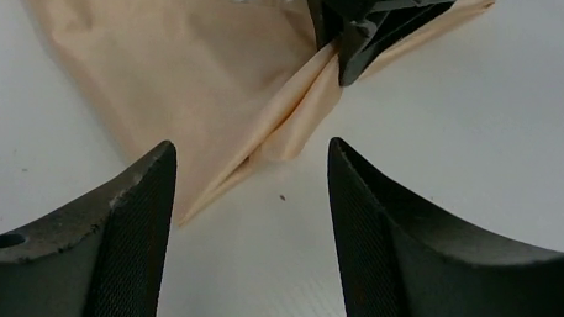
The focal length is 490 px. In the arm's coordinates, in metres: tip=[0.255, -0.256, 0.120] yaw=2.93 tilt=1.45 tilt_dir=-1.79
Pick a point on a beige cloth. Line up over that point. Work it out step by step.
Beige cloth: pixel (191, 68)
Going straight down, the gripper lands at: (233, 245)
Gap right in the image ≈ -0.027 m
Gap up in the image ≈ 0.101 m
Image right, in the arm's axes = (cos(yaw), sin(yaw)) = (cos(2.93), sin(2.93)) = (-0.978, 0.210)
Image up, in the arm's axes = (-sin(yaw), cos(yaw)) = (-0.210, -0.978)
Move = gap right × image right + gap up × image up = -0.027 × (-0.978, 0.210) + 0.101 × (-0.210, -0.978) = (0.005, -0.104) m
Target = tip + move = (0.255, -0.256) + (0.005, -0.104) = (0.260, -0.360) m
Length of the move = √(0.005² + (-0.104)²) = 0.104 m
Lined up before the move (within 0.02 m)? 0.104 ≥ 0.02, so no
